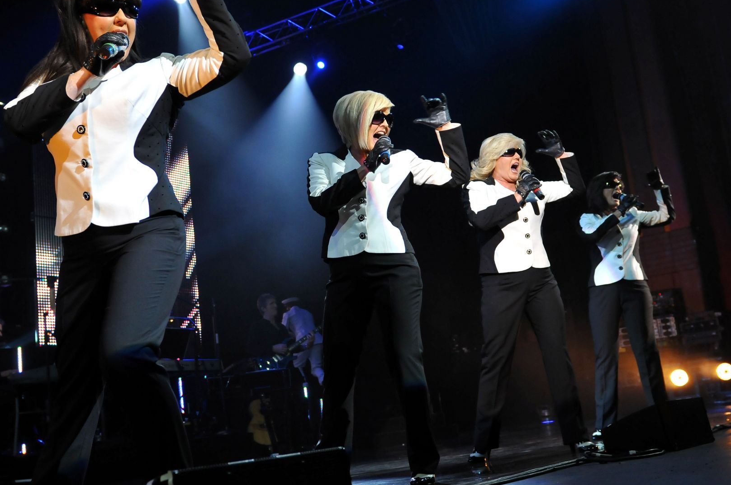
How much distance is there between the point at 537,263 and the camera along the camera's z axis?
15.1ft

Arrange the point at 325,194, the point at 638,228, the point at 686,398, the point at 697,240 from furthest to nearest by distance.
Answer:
the point at 697,240, the point at 638,228, the point at 686,398, the point at 325,194

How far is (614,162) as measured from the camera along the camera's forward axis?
10.9 meters

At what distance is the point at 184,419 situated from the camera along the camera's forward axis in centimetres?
900

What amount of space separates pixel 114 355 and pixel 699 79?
35.8ft

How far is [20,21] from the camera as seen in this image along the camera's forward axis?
34.1 ft

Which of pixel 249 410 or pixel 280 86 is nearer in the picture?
pixel 249 410

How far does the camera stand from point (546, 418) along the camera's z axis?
953 centimetres

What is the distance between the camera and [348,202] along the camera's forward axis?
11.7 ft

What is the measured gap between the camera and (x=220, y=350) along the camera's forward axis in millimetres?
10658

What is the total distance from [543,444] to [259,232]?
7269mm

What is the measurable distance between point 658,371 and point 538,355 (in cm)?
530

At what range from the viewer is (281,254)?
12.1m

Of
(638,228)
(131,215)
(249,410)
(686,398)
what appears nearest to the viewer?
(131,215)

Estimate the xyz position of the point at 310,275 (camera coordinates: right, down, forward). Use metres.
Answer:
(-0.87, 0.52, 12.01)

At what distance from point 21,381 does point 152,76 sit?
7157 mm

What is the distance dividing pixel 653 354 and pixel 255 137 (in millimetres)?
8126

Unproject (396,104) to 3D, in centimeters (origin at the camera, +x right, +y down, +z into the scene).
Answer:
(47, -209, 1150)

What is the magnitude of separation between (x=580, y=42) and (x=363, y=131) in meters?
8.41

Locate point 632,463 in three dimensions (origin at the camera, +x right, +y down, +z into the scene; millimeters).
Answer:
(1283, 1065, 3682)

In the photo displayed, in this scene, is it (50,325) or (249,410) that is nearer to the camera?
(249,410)

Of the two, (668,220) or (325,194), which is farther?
(668,220)

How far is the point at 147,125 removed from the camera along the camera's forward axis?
2.31m
